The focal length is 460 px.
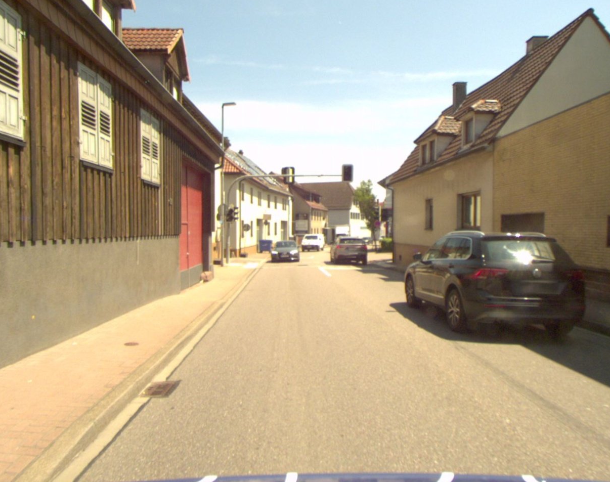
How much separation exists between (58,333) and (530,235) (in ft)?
40.6

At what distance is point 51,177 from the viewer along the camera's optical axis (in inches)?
225

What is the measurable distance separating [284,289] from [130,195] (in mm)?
7388

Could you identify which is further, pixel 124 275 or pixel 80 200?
pixel 124 275

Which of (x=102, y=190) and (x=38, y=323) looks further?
(x=102, y=190)

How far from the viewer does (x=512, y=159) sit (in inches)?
540

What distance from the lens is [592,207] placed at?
1020 cm

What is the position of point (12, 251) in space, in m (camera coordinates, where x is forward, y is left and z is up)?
(4.93, 3.19, -0.11)

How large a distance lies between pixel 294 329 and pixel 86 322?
3.50 m

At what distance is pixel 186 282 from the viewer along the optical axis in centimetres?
1375

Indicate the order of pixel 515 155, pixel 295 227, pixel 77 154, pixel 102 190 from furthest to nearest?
pixel 295 227 > pixel 515 155 > pixel 102 190 > pixel 77 154

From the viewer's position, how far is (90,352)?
6155 millimetres

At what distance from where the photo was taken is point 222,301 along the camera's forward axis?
12.2m

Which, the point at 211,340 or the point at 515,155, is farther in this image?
the point at 515,155

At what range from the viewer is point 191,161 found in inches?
515

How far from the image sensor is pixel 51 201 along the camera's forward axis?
5.67 metres

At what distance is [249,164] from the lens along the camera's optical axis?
50.6 m

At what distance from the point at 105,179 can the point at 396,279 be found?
1303 centimetres

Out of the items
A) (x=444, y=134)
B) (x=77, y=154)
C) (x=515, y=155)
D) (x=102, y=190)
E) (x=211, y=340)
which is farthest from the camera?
(x=444, y=134)

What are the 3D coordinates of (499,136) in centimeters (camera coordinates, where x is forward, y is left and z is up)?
(1475, -613, 329)

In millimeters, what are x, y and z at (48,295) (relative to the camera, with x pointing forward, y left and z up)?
(5758, 3270, -690)

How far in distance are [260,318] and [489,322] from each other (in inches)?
192

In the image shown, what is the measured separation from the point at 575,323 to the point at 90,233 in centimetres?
673
